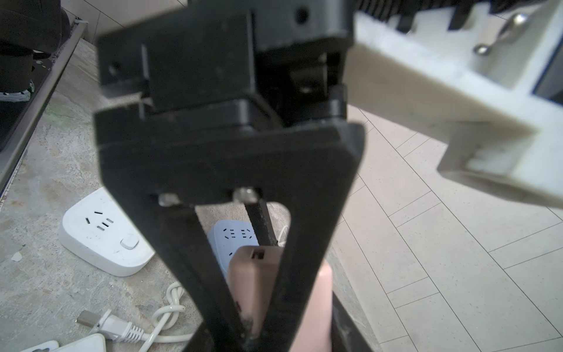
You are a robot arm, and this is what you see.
> Depth of point column 365, row 284 from the viewer?
62.0 centimeters
> Out of point column 464, row 25 and point column 50, row 140, which one is the farther away?
Point column 50, row 140
> Camera distance of point column 436, row 304?
50.2 centimeters
> please estimate depth for point column 504, row 262
44.2 centimeters
> Is point column 153, row 322 in front of point column 427, row 165, as seen from the camera? Answer yes or no.
Yes
> Not the pixel distance, the real one: how far is point column 436, row 304 from point column 504, row 262?
16.9 centimeters
